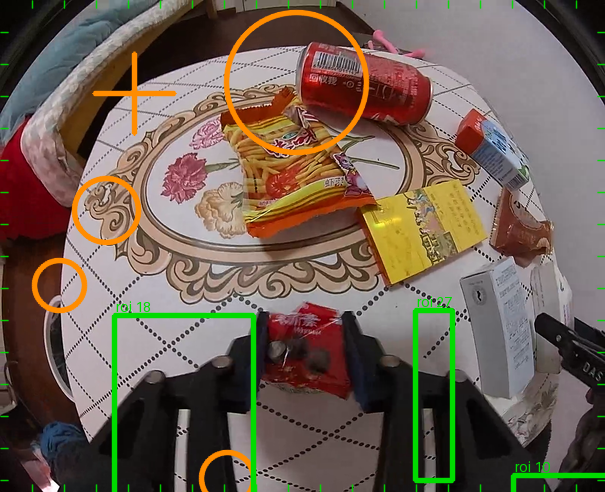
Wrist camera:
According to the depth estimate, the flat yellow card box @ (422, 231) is 13.8 centimeters from the camera.
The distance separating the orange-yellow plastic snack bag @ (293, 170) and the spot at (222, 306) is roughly 9.5 centimeters.
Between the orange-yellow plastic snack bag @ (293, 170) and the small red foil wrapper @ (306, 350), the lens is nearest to the small red foil wrapper.
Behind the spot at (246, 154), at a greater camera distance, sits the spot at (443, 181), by 3.0 centimeters.
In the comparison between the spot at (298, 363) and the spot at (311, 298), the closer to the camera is the spot at (298, 363).
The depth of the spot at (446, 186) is 14.8 centimeters.
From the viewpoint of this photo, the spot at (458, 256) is 14.8 centimeters away.
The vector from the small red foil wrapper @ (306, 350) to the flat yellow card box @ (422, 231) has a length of 10.4 centimeters.
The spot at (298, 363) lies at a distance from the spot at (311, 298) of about 4.6 centimeters.
